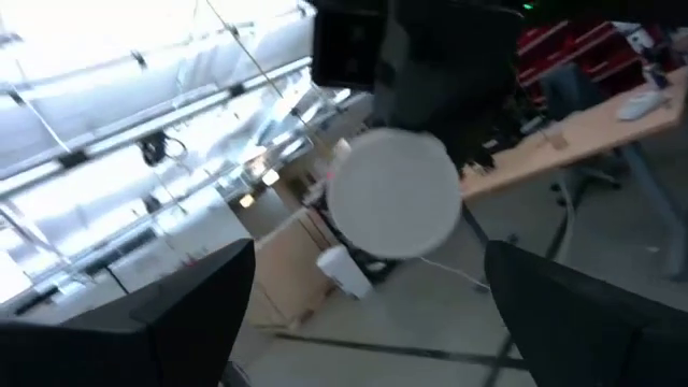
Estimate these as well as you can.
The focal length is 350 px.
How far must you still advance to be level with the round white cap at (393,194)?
That'd be 1.2 centimetres.
